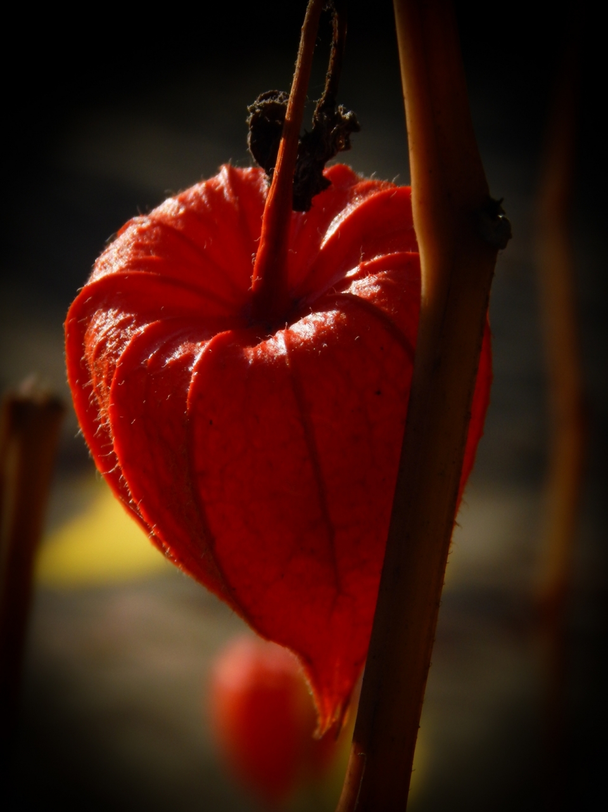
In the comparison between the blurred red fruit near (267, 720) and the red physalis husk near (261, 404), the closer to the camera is the red physalis husk.
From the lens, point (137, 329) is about 117mm away.
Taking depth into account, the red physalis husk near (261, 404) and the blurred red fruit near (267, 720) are 136mm apart.
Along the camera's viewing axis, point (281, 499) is 111mm out.
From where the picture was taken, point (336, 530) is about 112mm away.
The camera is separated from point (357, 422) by 111mm.
